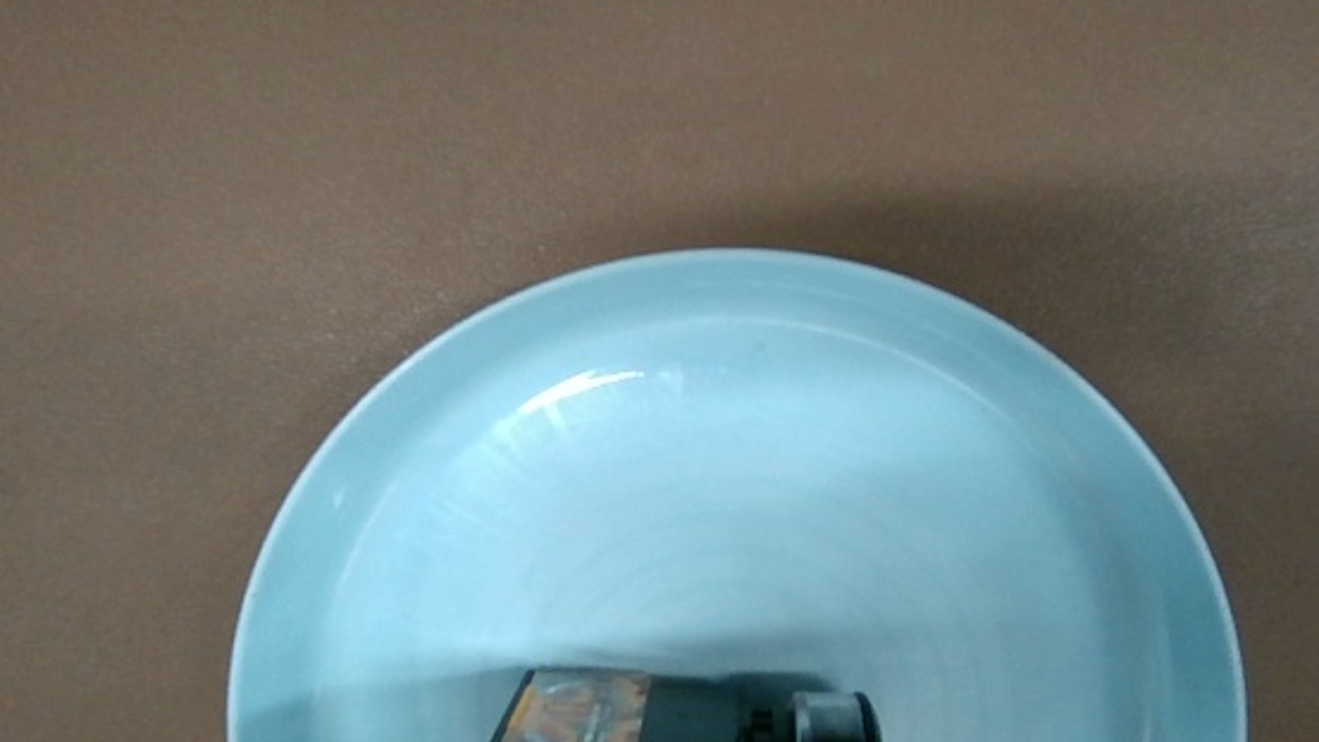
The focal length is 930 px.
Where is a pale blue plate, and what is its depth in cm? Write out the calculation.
Location: (707, 464)
Edges: (237, 644), (1234, 644)
Size in the image = 1234 - 237 = 997 px
True size ≈ 17.8 cm
Depth = focal length * true size / size in the image = 930 * 17.8 / 997 = 16.6 cm
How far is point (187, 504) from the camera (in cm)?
18.2
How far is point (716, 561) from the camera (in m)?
0.174
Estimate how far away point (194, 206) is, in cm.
17.2
